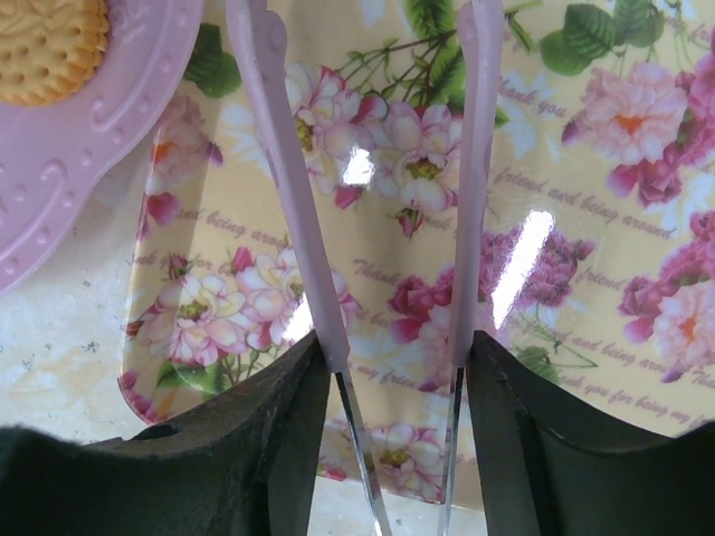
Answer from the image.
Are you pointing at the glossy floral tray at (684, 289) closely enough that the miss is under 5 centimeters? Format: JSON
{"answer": false}
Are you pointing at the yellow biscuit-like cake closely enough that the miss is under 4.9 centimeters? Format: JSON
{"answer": false}
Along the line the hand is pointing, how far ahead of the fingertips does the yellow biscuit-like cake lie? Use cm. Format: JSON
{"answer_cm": 4.7}
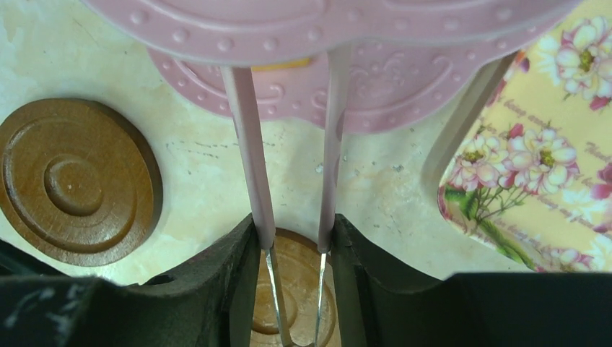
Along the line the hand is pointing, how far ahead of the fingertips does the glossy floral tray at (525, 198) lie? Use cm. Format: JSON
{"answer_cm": 2.3}
